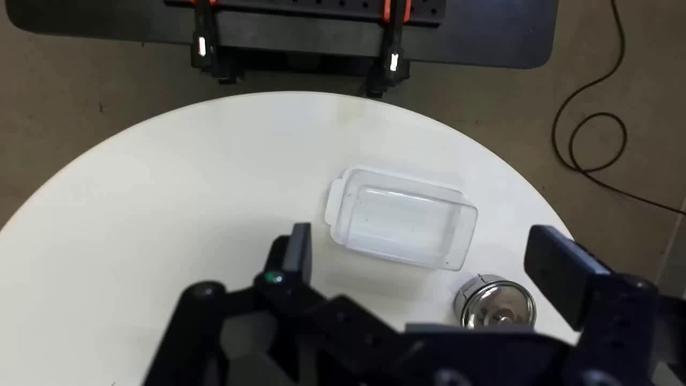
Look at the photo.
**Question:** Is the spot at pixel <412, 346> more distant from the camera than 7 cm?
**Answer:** yes

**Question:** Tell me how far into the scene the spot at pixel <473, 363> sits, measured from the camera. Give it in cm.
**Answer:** around 8.6 cm

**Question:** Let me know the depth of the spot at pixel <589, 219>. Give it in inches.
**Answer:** around 52.3 in

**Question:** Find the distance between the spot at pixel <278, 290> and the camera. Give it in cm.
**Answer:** around 10.9 cm

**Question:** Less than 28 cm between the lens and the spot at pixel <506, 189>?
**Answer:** no

